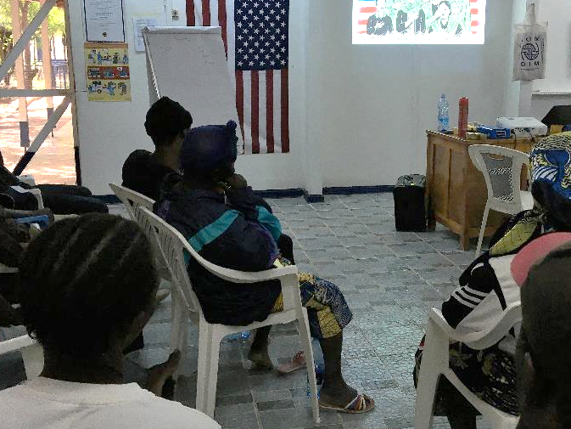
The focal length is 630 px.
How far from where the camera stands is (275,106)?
6072 mm

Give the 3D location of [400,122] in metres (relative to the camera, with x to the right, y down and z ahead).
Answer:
(1.16, -0.93, 6.31)

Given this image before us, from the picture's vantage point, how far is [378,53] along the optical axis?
610cm

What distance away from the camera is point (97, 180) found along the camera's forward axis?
601 cm

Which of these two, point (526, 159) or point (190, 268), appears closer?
point (190, 268)

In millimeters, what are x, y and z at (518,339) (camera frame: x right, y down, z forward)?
(251, 134, 670)

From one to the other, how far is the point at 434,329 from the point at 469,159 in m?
2.80

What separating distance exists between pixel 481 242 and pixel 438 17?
108 inches

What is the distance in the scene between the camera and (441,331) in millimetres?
1764

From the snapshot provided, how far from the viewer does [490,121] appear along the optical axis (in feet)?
21.0

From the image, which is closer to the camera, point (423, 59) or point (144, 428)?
point (144, 428)

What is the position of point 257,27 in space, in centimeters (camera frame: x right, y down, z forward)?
(-26, -173, 585)

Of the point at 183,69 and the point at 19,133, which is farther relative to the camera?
the point at 19,133

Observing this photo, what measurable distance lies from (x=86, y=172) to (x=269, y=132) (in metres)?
1.73

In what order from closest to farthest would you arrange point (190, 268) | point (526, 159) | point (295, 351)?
point (190, 268)
point (295, 351)
point (526, 159)

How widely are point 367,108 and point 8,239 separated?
176 inches

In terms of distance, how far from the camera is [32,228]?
8.83 feet

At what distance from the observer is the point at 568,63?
6.34 m

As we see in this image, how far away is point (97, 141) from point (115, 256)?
517 centimetres

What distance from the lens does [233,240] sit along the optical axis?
7.22ft

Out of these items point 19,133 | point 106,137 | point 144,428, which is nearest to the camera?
point 144,428

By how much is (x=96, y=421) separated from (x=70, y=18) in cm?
532

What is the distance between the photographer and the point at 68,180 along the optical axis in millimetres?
6814
